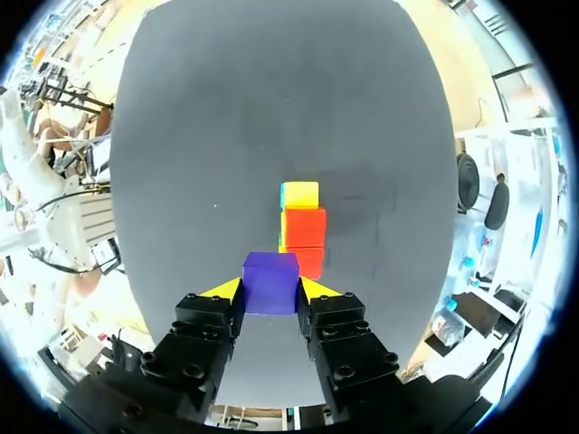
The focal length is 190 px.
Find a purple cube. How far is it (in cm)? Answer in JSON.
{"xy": [270, 276], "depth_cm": 9.1}
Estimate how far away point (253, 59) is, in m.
0.226
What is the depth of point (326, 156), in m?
0.249
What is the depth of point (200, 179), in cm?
25.5
